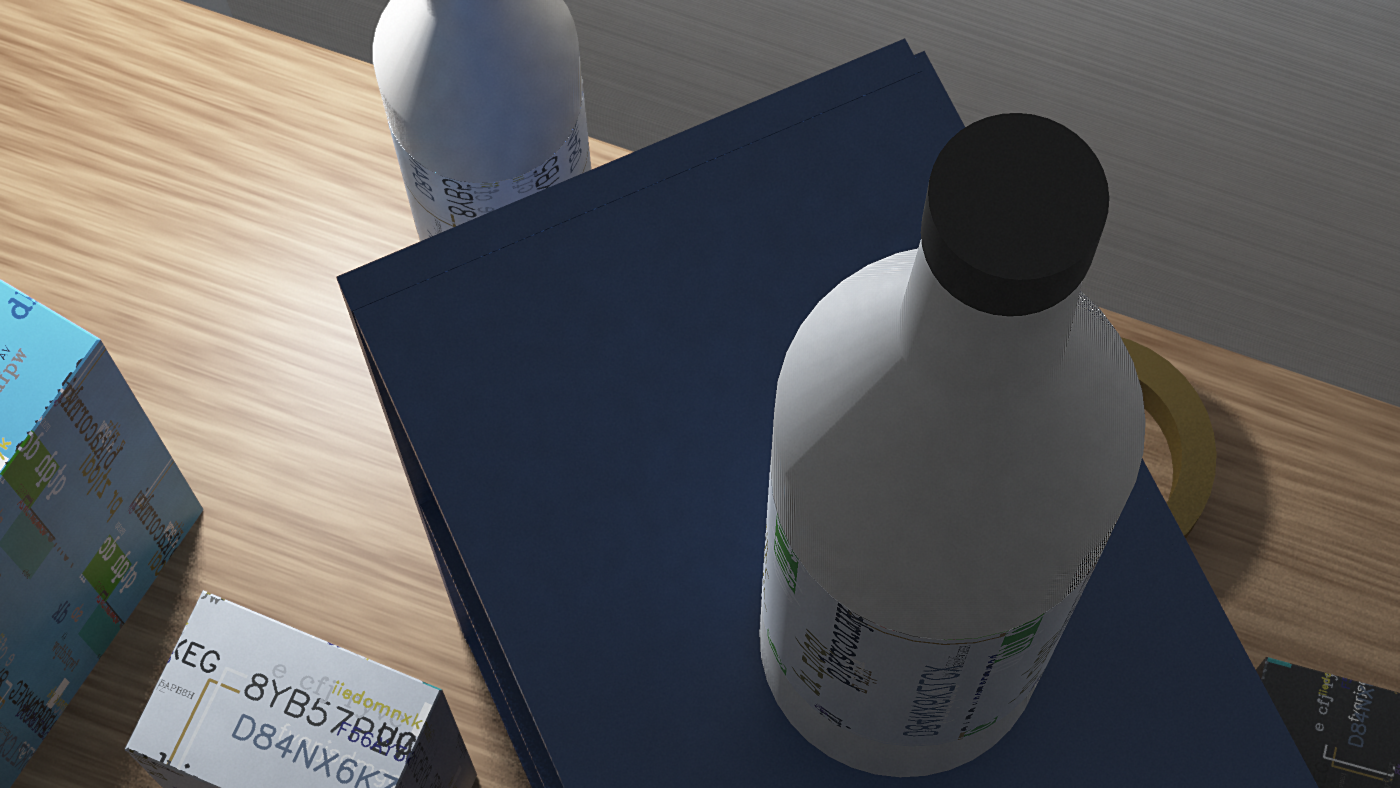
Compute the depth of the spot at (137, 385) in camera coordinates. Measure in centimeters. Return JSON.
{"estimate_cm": 118}
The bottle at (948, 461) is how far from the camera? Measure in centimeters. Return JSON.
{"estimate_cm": 52}
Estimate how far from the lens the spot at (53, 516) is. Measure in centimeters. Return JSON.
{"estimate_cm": 101}
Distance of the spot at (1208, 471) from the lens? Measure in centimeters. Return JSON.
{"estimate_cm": 114}
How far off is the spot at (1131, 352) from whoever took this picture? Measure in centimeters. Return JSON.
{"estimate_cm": 115}
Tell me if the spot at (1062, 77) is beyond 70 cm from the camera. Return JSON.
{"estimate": true}
